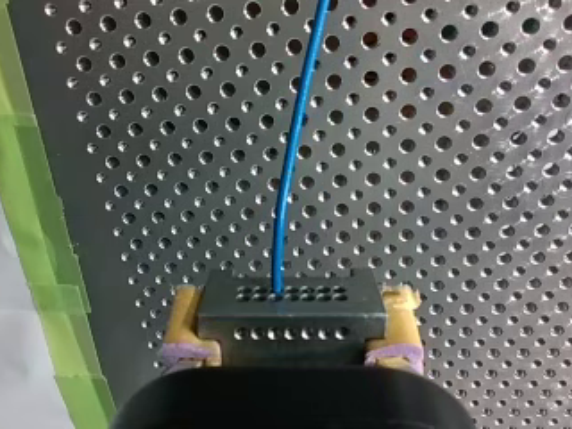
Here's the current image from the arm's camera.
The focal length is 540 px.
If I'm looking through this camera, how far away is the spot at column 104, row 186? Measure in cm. 34.6
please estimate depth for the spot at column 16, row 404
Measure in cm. 46.0
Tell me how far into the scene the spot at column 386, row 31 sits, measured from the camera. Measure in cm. 28.4
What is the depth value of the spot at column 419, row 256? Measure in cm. 34.6
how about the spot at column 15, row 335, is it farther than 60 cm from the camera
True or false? false
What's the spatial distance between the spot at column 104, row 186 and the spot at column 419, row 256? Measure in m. 0.207
